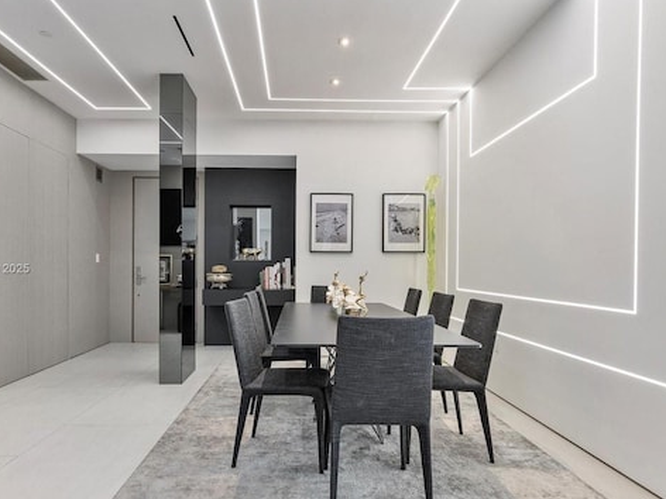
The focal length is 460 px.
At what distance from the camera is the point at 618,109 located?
2.83 meters

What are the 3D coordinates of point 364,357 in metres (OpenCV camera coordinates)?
(0.14, 0.49, 2.08)

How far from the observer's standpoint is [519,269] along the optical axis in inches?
155

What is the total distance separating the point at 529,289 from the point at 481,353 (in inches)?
44.6

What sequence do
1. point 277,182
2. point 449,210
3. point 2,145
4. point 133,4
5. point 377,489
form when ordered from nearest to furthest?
1. point 377,489
2. point 133,4
3. point 2,145
4. point 449,210
5. point 277,182

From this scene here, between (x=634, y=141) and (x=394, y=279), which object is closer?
(x=634, y=141)

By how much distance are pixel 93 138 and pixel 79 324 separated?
2.54 m

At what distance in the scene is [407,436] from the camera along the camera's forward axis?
2.60 m

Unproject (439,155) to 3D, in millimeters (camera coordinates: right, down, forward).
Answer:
(1382, -1223, 6188)

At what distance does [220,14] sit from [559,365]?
360 cm

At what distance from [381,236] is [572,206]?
3165 millimetres

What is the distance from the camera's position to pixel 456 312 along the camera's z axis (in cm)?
538

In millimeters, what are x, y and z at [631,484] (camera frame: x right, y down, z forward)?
(1611, 1279, 2547)

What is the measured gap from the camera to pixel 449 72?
186 inches

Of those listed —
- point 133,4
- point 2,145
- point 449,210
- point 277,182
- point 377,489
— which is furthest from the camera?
point 277,182

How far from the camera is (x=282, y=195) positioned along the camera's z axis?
22.4ft

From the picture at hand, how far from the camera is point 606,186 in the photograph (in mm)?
2919

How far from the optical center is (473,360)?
2.95m

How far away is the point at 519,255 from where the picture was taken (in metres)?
3.95

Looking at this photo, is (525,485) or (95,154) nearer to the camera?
(525,485)

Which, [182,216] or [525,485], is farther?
[182,216]

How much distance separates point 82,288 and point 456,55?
214 inches

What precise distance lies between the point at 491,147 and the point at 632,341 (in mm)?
2453
